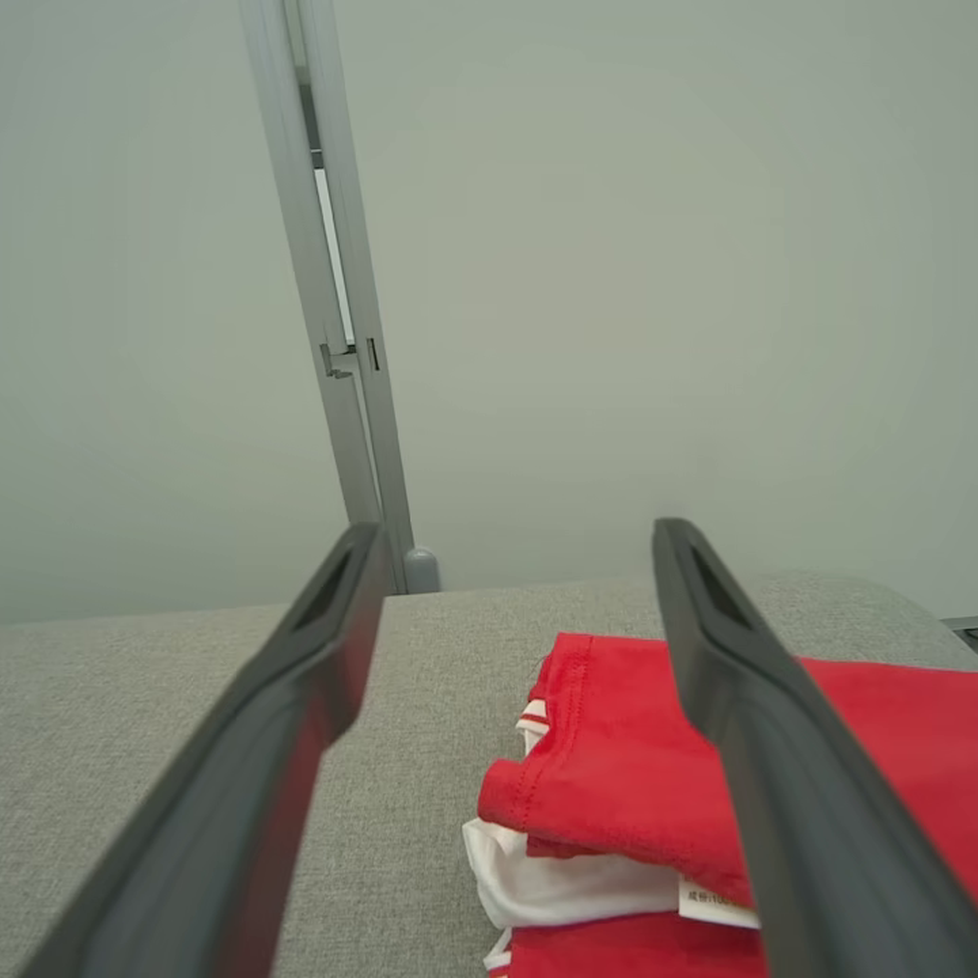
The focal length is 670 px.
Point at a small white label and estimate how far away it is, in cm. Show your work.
Pixel: (705, 905)
Endpoints: (680, 896), (746, 927)
Apparent size = √((746 - 680)² + (927 - 896)²) = 73 px
Real size ≈ 2.1 cm
Distance = focal length × real size / apparent size = 670 × 2.1 / 73 = 19.3 cm
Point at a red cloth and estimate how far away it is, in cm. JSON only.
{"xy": [614, 789], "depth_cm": 21.6}
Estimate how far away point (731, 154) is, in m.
0.55
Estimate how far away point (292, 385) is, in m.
0.59
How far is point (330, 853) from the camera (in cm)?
28.7
